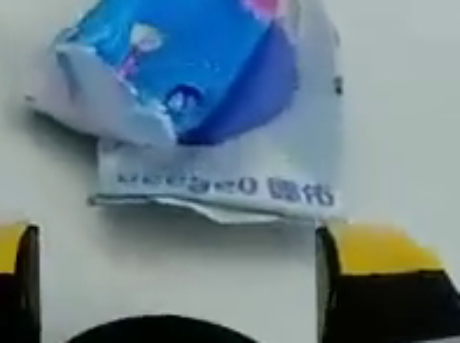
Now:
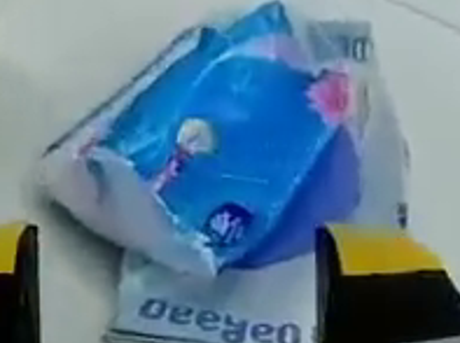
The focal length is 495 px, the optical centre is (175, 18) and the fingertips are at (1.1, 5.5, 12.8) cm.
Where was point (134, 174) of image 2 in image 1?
[98, 63]
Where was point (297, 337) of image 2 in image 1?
[254, 185]
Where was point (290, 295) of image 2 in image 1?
[245, 156]
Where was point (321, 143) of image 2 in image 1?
[257, 36]
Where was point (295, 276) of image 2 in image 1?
[248, 143]
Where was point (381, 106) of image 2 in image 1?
[312, 7]
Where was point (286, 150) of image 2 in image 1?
[226, 43]
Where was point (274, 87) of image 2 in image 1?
out of view
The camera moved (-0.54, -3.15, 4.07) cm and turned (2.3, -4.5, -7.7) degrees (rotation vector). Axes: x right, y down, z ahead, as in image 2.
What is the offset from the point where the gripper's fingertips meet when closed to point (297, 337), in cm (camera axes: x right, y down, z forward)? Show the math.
Match in image 1: (254, 185)
Lens distortion: too large to triangulate
Depth ≈ 14.0 cm
Right of the camera ≈ 4.2 cm
Down from the camera ≈ 10.9 cm
From the fingertips = (right, down, depth) − fingertips = (4.2, 10.9, 14.0) − (1.1, 5.5, 12.8) = (3.1, 5.4, 1.2) cm
Would the fingertips close on that exact spot? no
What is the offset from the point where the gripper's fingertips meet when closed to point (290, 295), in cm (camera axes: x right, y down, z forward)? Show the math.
Match in image 1: (245, 156)
Lens distortion: too large to triangulate
Depth ≈ 15.8 cm
Right of the camera ≈ 4.2 cm
Down from the camera ≈ 10.2 cm
From the fingertips = (right, down, depth) − fingertips = (4.2, 10.2, 15.8) − (1.1, 5.5, 12.8) = (3.1, 4.7, 3.0) cm
Would the fingertips close on that exact spot? no
